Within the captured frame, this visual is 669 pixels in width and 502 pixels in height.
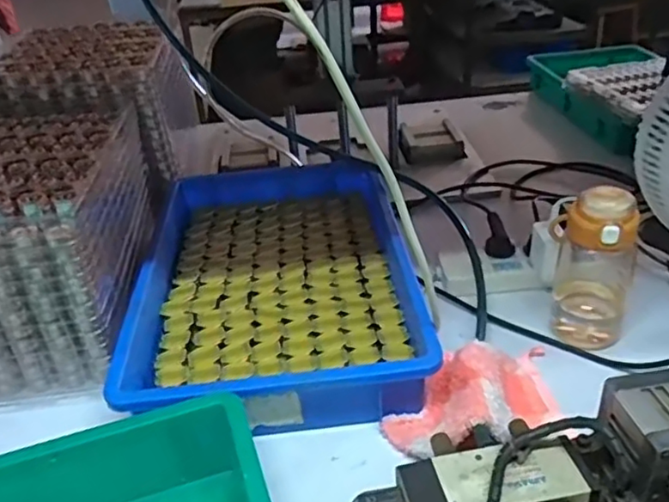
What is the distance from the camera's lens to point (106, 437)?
48.1 centimetres

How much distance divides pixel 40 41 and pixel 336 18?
0.461 meters

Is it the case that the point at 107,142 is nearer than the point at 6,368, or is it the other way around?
the point at 6,368

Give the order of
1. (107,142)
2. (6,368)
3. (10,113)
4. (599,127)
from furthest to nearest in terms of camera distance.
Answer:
(599,127), (10,113), (107,142), (6,368)

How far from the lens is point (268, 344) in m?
0.614

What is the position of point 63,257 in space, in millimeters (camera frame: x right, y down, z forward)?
(-249, 6, 561)

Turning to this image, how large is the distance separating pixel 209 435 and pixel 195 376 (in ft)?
0.308

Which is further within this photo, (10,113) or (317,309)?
(10,113)

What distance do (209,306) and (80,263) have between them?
158 millimetres

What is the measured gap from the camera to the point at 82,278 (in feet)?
1.867

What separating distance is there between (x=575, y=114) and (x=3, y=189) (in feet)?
2.959

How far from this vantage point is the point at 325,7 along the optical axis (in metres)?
0.881

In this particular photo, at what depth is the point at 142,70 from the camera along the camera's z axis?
0.807m

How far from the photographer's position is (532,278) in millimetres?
705

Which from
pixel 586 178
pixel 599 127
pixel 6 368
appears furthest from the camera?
pixel 599 127

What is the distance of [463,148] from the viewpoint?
100.4cm

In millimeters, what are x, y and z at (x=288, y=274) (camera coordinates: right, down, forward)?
(-55, 28, 718)

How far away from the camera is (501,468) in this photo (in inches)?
16.15

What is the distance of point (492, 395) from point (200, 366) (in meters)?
0.275

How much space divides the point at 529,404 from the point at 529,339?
0.104 m

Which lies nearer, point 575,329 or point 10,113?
point 575,329

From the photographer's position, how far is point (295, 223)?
0.820 m

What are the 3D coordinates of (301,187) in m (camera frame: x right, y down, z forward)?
(-0.047, -0.091, 0.875)
